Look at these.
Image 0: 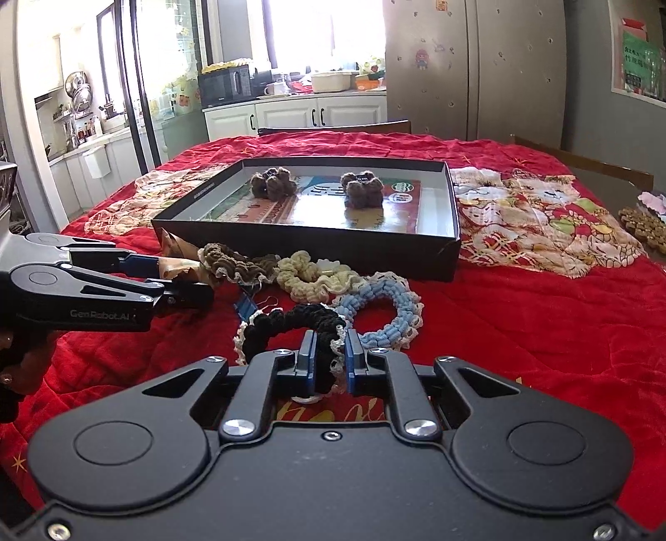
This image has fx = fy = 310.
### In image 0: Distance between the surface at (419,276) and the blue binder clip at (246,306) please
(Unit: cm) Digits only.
14.3

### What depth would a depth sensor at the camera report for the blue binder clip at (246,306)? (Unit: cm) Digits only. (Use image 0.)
23.2

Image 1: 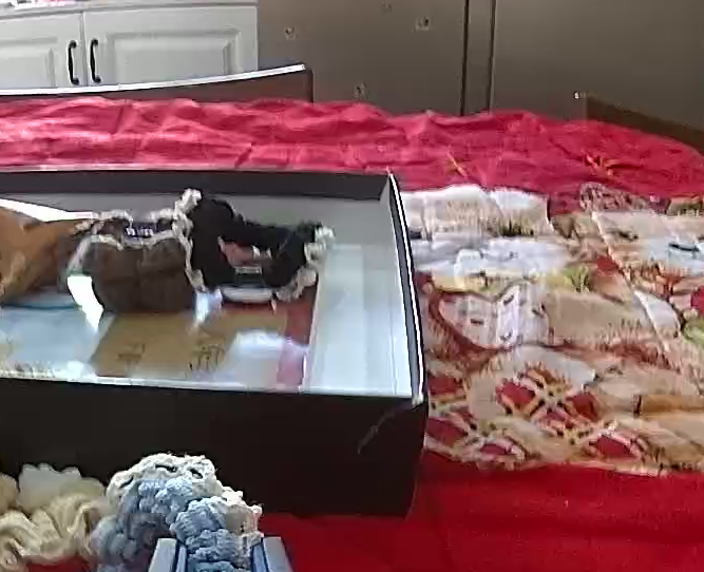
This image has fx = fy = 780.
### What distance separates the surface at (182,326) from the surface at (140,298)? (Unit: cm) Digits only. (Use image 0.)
8.2

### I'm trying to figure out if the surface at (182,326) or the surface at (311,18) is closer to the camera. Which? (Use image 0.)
surface at (182,326)

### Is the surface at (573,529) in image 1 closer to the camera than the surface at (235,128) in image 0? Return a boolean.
True

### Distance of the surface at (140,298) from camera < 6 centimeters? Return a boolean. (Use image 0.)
False

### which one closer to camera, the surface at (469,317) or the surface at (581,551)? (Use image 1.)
surface at (581,551)

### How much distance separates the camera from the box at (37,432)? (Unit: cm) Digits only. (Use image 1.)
21.5

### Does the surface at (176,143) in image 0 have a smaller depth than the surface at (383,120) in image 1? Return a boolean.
False

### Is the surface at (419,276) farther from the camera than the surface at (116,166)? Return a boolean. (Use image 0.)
False

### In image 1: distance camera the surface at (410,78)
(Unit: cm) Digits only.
148.3

